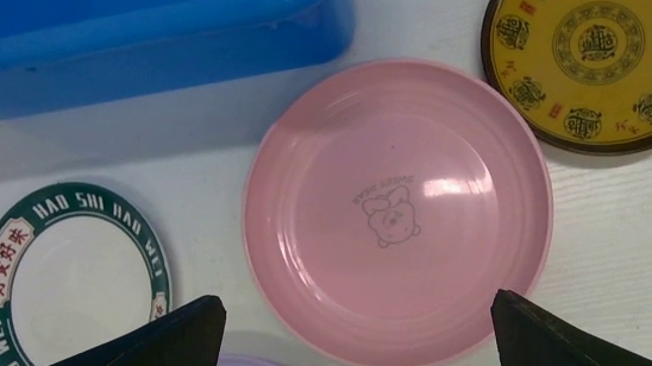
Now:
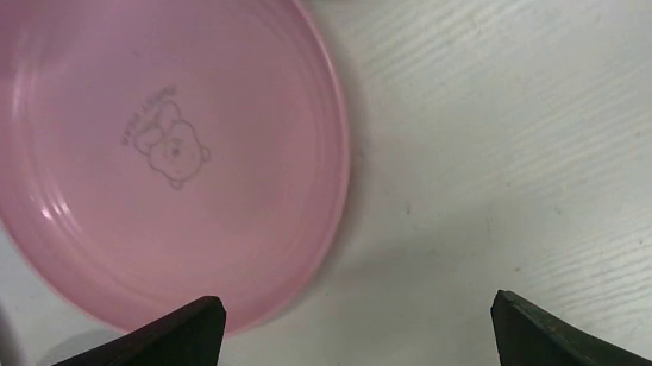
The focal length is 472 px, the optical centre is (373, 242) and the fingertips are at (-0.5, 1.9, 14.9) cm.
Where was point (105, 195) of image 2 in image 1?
[323, 233]
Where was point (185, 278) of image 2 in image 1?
[359, 316]
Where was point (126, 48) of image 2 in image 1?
[387, 140]
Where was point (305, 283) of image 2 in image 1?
[462, 354]
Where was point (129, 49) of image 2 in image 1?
[388, 141]
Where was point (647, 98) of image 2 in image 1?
out of view
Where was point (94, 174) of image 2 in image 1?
[322, 215]
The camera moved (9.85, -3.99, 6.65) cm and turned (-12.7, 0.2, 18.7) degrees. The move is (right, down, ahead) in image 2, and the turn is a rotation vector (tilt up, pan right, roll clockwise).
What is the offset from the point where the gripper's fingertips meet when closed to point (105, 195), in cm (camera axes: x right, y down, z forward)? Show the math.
In image 1: (323, 233)
Lens distortion: small
With the camera's turn undone = (323, 233) rotated by (12.7, -0.2, -18.7) degrees = (303, 146)
Parallax in x = 303 - 105 = 198 px
Pixels from centre = 303 - 373 = -70 px
Depth = (focal length * move right - pixels from centre * move ahead) / parallax = (472 * 9.85 - (-70) * 6.65) / 198 = (4649.2 - (-465.5)) / 198 = 5114.7 / 198 = 25.8 cm
Right of the camera ≈ -14.8 cm
Down from the camera ≈ -2.6 cm
Offset = (right, down, depth) - fingertips = (-14.8, -2.6, 25.8) - (-0.5, 1.9, 14.9) = (-14.3, -4.5, 10.9) cm
Between the fingers? no
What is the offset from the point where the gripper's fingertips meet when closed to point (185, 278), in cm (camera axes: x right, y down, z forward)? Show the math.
In image 1: (359, 316)
Lens distortion: small
With the camera's turn undone = (359, 316) rotated by (12.7, -0.2, -18.7) degrees = (365, 213)
Parallax in x = 365 - 185 = 180 px
Pixels from centre = 365 - 373 = -8 px
Depth = (focal length * move right - pixels from centre * move ahead) / parallax = (472 * 9.85 - (-8) * 6.65) / 180 = (4649.2 - (-53.2)) / 180 = 4702.4 / 180 = 26.1 cm
Right of the camera = (x - centre x) * depth / focal length = (185 - 373) * 26.1 / 472 = -10.4 cm
Down from the camera = (y - centre y) * depth / focal length = (278 - 242) * 26.1 / 472 = 2.0 cm
Offset = (right, down, depth) - fingertips = (-10.4, 2.0, 26.1) - (-0.5, 1.9, 14.9) = (-9.9, 0.1, 11.2) cm
Between the fingers? no
